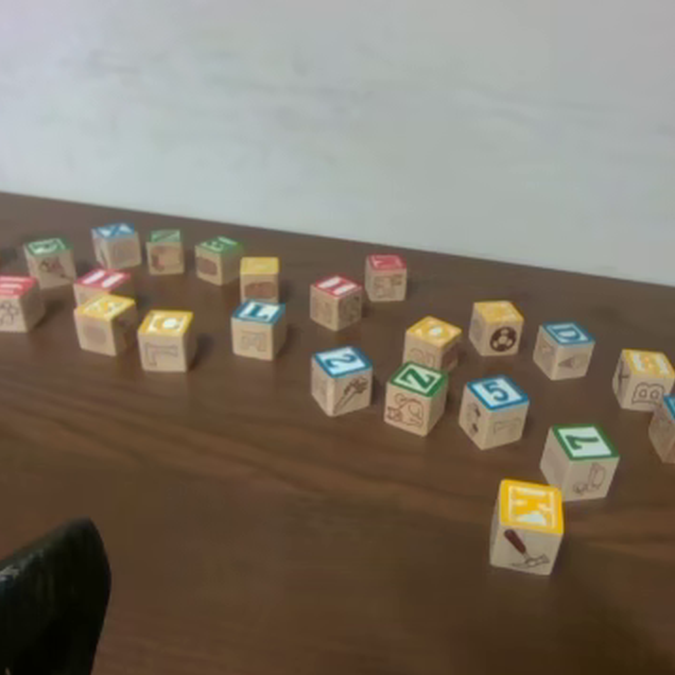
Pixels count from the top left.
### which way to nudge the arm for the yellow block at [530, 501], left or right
right

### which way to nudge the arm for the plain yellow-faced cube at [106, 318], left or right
left

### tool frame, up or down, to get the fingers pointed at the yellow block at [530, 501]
down

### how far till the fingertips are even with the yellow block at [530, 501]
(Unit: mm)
approximately 167mm

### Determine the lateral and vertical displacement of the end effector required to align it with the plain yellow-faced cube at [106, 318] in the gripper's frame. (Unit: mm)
198mm left; 87mm down

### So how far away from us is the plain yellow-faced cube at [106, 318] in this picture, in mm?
approximately 409mm

